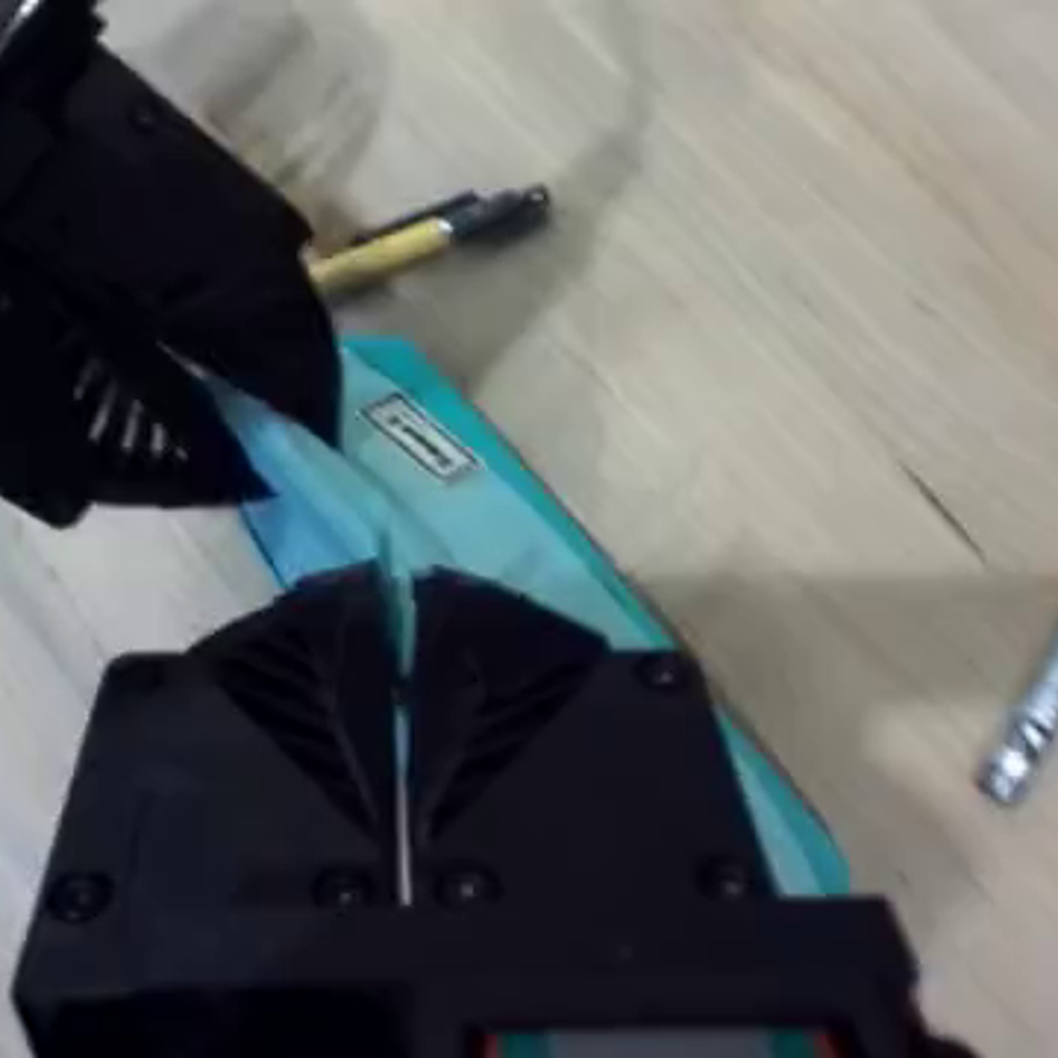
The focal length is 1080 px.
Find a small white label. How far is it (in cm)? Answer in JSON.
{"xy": [395, 415], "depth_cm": 29.6}
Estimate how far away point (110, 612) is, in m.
0.360
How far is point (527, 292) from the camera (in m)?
0.338
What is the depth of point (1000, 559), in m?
0.302
